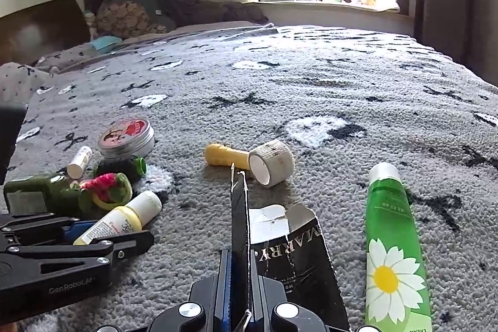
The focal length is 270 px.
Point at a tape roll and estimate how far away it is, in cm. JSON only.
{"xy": [272, 162], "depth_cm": 20.5}
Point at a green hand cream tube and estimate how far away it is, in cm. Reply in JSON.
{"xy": [396, 275], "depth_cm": 13.0}
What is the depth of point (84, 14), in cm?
129.7
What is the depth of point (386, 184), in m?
0.17
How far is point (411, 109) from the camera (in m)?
0.30
